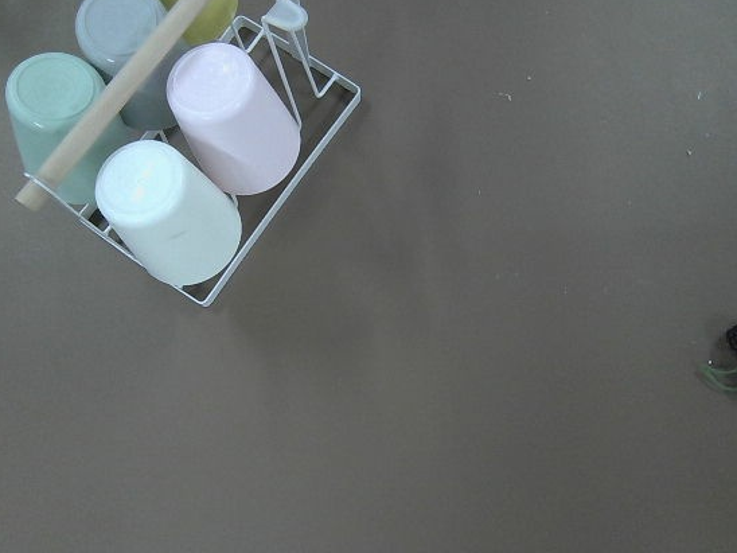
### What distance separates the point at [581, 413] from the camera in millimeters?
487

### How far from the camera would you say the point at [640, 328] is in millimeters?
503

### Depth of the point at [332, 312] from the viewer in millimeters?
504

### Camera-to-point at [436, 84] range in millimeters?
550

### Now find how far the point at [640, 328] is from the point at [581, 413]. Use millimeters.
84

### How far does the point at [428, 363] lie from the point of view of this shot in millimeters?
495

